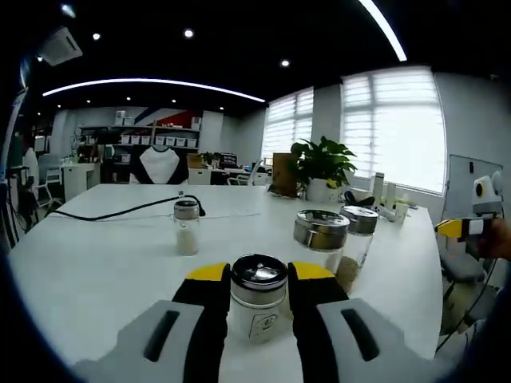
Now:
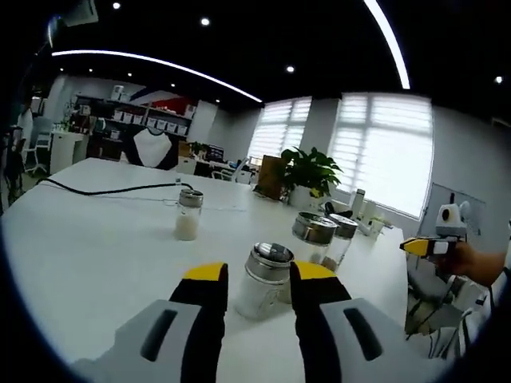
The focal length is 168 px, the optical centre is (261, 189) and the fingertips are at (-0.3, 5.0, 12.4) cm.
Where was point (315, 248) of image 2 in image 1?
[324, 254]
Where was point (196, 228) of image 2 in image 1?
[196, 241]
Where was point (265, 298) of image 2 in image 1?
[257, 322]
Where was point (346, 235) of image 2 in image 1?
[366, 231]
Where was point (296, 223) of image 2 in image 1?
[296, 226]
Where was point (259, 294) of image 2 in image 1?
[251, 320]
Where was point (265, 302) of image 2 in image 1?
[257, 325]
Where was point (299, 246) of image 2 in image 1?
[302, 254]
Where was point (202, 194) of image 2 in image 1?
[196, 204]
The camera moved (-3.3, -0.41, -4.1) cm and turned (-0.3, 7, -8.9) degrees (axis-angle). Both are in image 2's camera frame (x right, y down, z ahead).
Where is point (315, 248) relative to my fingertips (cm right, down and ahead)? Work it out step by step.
Match in image 1: (324, 254)
Lens distortion: small
Without the rotation = (324, 254) rotated by (0.3, -7, 8.9) degrees = (291, 258)
Shift in x = 291 − 315 = -24 px
Pixels from centre = 291 − 261 = 30 px
Depth = (focal length × move right − pixels from centre × move ahead) ÷ shift = (168 × (-3.3) − 30 × (-4.1)) ÷ (-24) = (-554.4 − (-123)) ÷ (-24) = -431.4 ÷ (-24) = 18.0 cm
Right of the camera ≈ 6.4 cm
Down from the camera ≈ 6.9 cm
Offset = (right, down, depth) − fingertips = (6.4, 6.9, 18.0) − (-0.3, 5.0, 12.4) = (6.7, 1.9, 5.6) cm
Between the fingers? no
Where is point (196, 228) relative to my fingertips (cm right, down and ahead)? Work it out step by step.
Match in image 1: (196, 241)
Lens distortion: small
Without the rotation = (196, 241) rotated by (0.3, -7, 8.9) degrees = (163, 230)
Shift in x = 163 − 196 = -33 px
Pixels from centre = 163 − 261 = -98 px
Depth = (focal length × move right − pixels from centre × move ahead) ÷ shift = (168 × (-3.3) − (-98) × (-4.1)) ÷ (-33) = (-554.4 − 401.8) ÷ (-33) = -956.2 ÷ (-33) = 29.0 cm
Right of the camera ≈ -12.1 cm
Down from the camera ≈ 7.2 cm
Offset = (right, down, depth) − fingertips = (-12.1, 7.2, 29.0) − (-0.3, 5.0, 12.4) = (-11.8, 2.2, 16.6) cm
Between the fingers? no
